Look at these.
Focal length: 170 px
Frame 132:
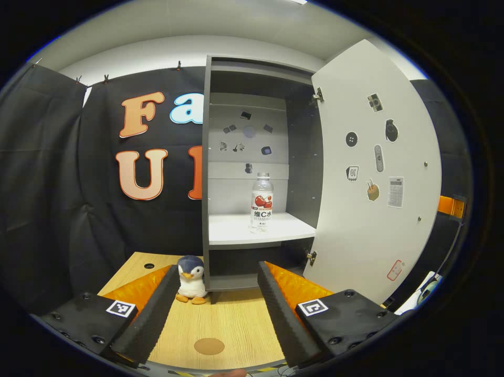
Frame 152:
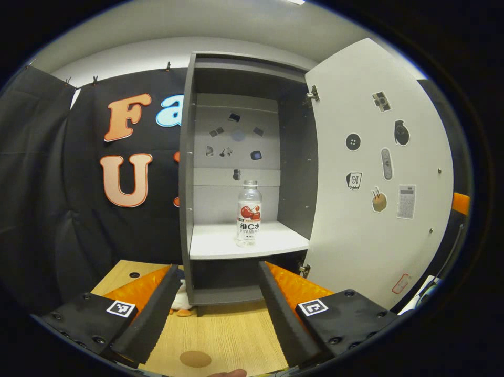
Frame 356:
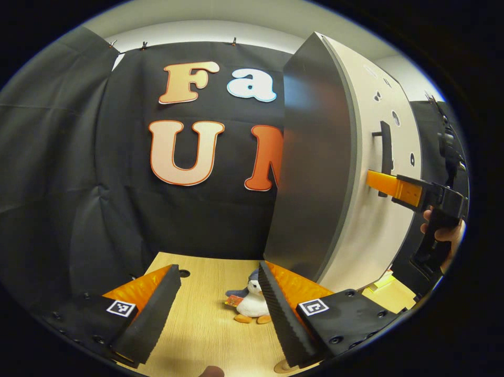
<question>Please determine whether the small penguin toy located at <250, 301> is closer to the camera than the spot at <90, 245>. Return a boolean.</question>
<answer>true</answer>
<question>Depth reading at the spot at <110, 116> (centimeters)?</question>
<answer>48.6 centimeters</answer>
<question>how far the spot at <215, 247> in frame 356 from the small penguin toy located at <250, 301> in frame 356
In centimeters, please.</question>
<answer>41.6 centimeters</answer>
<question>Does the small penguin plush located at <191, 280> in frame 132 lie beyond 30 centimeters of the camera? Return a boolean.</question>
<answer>true</answer>
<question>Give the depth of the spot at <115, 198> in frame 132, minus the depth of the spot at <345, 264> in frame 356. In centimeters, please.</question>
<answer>44.7 centimeters</answer>
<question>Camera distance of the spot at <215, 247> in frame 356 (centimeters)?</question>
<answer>72.9 centimeters</answer>
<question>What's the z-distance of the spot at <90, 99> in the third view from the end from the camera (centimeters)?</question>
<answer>55.4 centimeters</answer>
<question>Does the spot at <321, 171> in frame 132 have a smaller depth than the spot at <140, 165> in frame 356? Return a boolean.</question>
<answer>true</answer>
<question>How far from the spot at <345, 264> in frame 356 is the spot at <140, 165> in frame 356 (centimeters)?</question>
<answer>83.3 centimeters</answer>
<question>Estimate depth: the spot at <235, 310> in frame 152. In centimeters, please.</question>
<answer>48.0 centimeters</answer>
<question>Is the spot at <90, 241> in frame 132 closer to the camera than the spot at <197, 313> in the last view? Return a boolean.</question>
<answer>false</answer>
